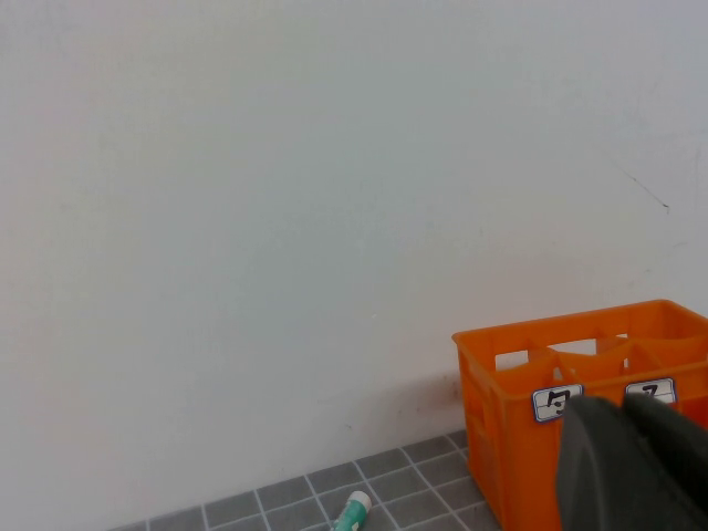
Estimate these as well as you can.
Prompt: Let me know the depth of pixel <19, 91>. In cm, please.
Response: Approx. 53.7 cm

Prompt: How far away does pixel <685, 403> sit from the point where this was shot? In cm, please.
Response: Approx. 49.1 cm

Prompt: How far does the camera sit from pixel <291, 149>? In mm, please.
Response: Approx. 604 mm

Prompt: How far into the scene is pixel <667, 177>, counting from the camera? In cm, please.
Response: Approx. 71.3 cm

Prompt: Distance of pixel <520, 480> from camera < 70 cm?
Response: Yep

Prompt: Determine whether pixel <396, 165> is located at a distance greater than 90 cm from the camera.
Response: Nope

